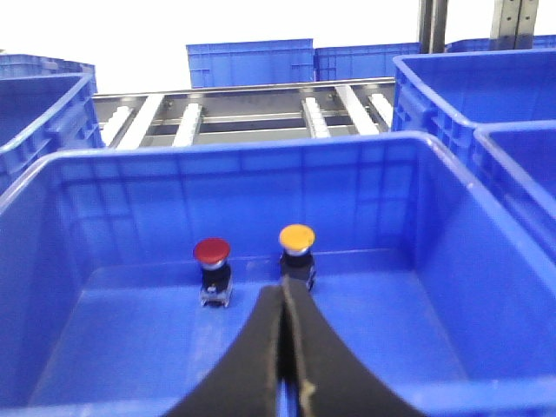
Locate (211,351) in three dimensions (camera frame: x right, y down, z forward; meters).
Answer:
(-0.066, 0.158, 0.445)

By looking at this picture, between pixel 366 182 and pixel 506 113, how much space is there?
19.27 inches

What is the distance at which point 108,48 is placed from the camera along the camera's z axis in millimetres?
2055

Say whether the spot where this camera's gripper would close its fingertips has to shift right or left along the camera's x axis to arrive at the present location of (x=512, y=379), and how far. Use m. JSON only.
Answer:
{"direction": "right", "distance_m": 0.174}

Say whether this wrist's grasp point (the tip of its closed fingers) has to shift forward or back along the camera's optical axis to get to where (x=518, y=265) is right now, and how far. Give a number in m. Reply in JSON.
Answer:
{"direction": "forward", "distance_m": 0.191}

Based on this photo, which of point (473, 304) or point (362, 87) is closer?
point (473, 304)

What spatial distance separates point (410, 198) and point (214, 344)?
278 mm

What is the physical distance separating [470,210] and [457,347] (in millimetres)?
137

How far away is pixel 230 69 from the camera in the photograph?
147.7 cm

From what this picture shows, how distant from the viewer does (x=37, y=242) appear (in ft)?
1.399

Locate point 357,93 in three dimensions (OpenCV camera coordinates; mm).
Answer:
(220, -282, 1150)

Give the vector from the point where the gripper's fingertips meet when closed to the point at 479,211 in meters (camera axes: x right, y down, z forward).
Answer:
(0.167, -0.021, 0.243)

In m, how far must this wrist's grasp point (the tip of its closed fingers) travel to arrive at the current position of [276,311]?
0.022

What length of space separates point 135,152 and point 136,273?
160 mm

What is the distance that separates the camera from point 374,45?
1.838 m

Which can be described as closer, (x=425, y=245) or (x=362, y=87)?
(x=425, y=245)

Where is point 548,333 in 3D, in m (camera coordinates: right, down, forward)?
(0.176, 0.087, 0.278)

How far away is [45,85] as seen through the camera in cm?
75.1

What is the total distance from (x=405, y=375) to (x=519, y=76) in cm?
64.0

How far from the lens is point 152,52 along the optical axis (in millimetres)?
2070

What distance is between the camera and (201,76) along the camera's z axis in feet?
4.841

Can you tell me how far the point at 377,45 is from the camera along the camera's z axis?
1839mm

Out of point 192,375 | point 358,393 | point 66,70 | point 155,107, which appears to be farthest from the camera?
point 66,70

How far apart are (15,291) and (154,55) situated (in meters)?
1.894

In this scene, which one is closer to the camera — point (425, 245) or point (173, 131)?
point (425, 245)

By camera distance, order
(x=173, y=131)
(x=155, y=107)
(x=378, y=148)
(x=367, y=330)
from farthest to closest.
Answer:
(x=173, y=131)
(x=155, y=107)
(x=378, y=148)
(x=367, y=330)

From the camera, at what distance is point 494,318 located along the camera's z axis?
0.342 metres
